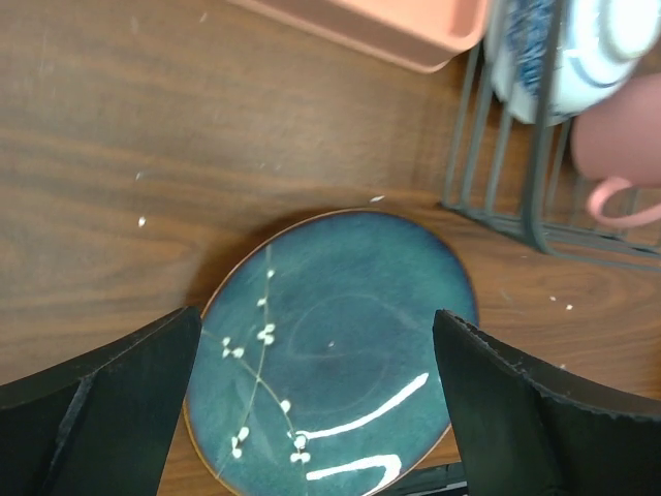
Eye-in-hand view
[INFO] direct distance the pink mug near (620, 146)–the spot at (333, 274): 22.5 centimeters.
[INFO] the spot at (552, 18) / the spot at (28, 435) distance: 23.4 centimeters.
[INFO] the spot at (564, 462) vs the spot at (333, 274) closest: The spot at (564, 462).
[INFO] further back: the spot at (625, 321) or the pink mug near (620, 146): The spot at (625, 321).
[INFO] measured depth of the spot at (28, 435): 6.5 centimeters.
